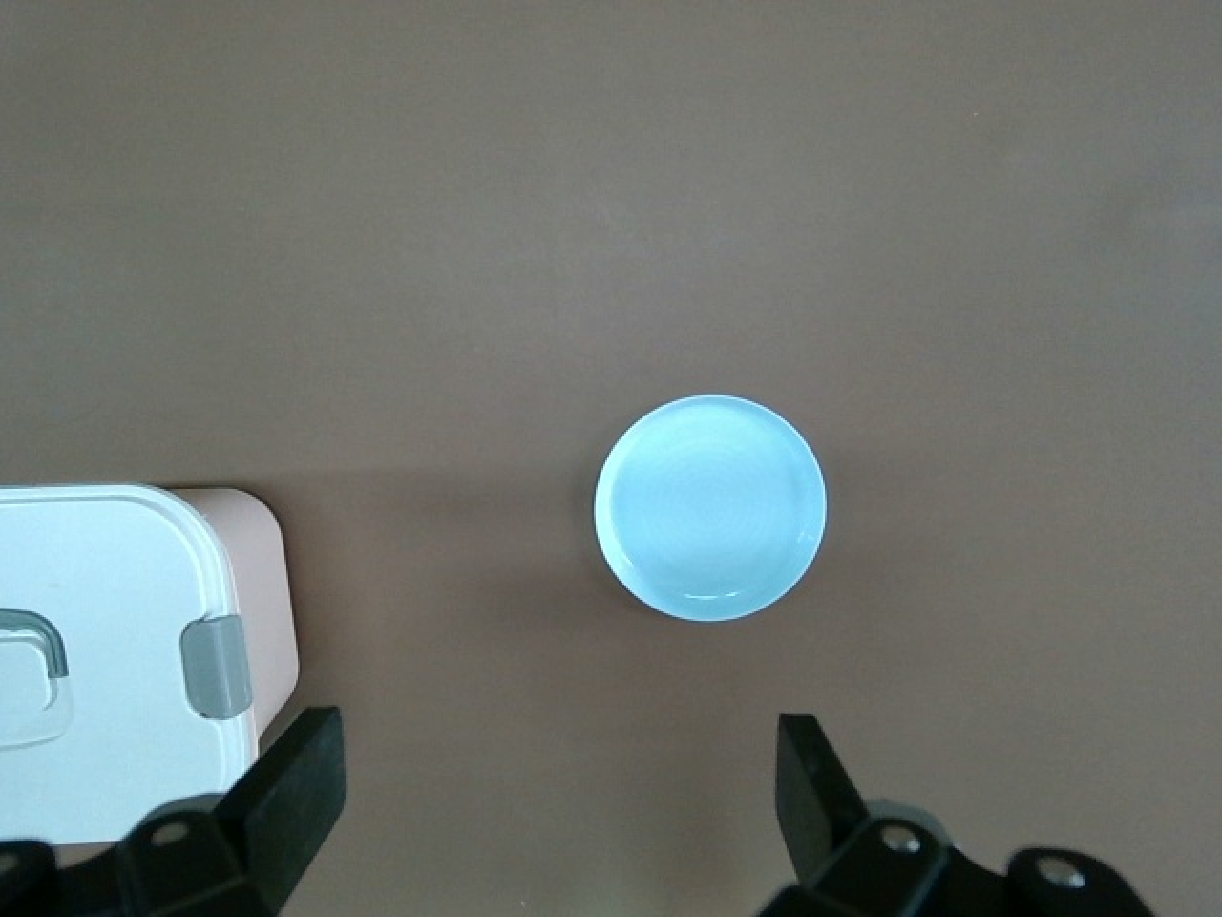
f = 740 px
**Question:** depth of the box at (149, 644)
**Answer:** 0.46m.

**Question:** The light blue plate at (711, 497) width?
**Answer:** Somewhere near 0.19m.

